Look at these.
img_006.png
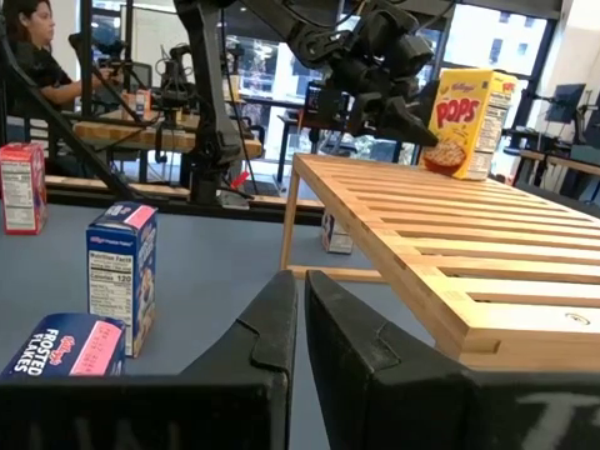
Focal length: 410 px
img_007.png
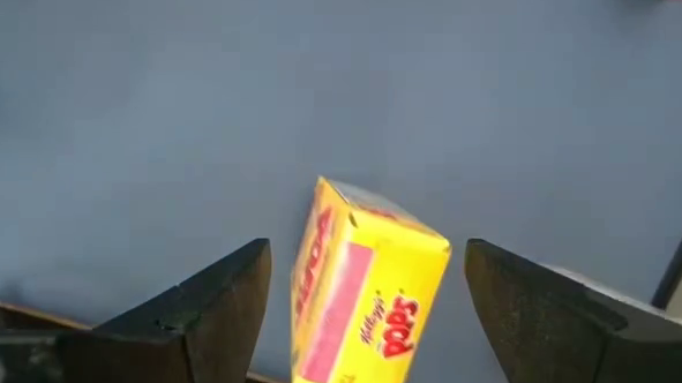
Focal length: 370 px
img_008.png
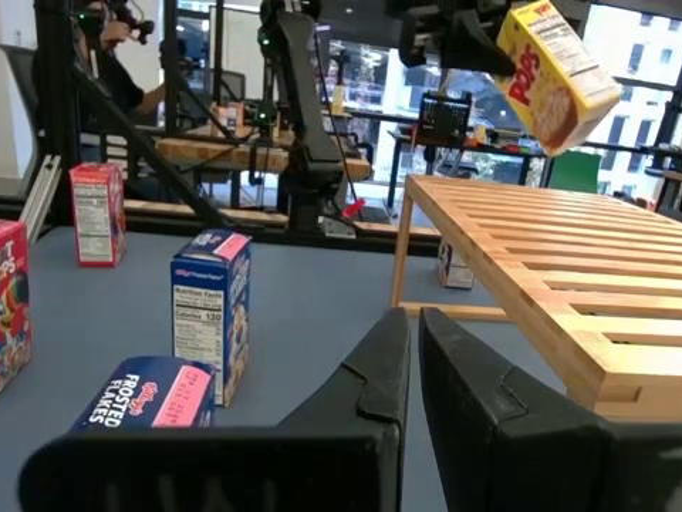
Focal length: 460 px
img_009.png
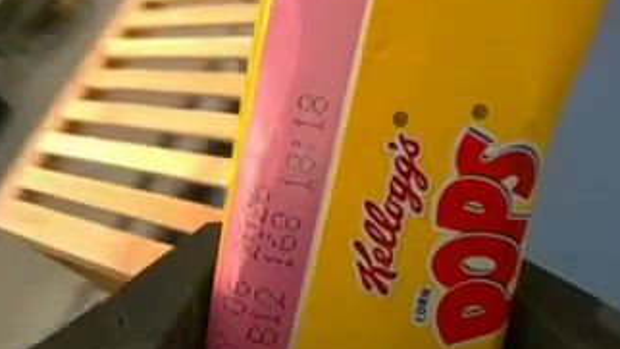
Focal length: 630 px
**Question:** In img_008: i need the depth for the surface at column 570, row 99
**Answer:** 0.369 m.

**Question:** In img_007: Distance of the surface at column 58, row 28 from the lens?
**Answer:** 0.215 m.

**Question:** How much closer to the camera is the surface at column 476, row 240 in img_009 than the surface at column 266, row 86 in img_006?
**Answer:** 3.537 m.

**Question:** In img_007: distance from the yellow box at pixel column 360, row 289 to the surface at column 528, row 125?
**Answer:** 0.209 m.

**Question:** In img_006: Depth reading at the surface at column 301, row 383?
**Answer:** 0.358 m.

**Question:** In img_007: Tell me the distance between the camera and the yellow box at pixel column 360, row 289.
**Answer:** 0.126 m.

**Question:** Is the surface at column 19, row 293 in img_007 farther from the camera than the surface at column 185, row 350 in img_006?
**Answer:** No.

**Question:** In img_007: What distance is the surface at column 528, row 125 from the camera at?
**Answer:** 0.269 m.

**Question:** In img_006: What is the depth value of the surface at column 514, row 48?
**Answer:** 4.062 m.

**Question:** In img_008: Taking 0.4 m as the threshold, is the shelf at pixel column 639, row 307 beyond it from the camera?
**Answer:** No.

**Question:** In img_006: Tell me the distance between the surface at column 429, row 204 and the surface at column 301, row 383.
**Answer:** 0.188 m.

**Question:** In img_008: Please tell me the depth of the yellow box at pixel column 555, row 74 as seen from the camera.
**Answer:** 0.376 m.

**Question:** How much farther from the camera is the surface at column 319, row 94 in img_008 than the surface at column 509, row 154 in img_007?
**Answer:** 0.467 m.

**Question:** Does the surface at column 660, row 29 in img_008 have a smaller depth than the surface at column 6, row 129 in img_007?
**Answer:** No.

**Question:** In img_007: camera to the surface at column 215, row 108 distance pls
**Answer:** 0.237 m.

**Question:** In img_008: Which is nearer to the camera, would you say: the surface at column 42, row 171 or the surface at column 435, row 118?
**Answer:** The surface at column 42, row 171.

